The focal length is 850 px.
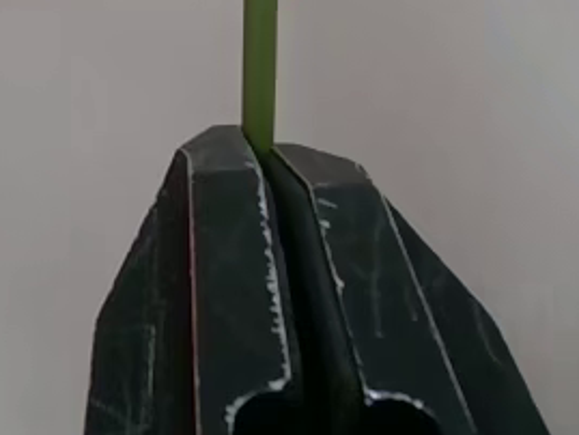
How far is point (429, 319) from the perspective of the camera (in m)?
0.07

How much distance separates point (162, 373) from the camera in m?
0.06

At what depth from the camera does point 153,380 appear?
0.208ft

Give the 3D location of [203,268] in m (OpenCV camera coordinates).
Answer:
(-0.007, 0.004, 0.068)

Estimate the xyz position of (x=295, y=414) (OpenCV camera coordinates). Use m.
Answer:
(0.000, 0.014, 0.062)

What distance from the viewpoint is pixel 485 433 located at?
0.204 feet

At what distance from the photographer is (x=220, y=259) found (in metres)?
0.07

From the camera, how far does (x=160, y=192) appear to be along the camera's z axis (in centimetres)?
8.0

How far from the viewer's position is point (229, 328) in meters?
0.06

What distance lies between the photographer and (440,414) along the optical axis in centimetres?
6.2

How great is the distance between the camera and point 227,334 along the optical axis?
6.3cm
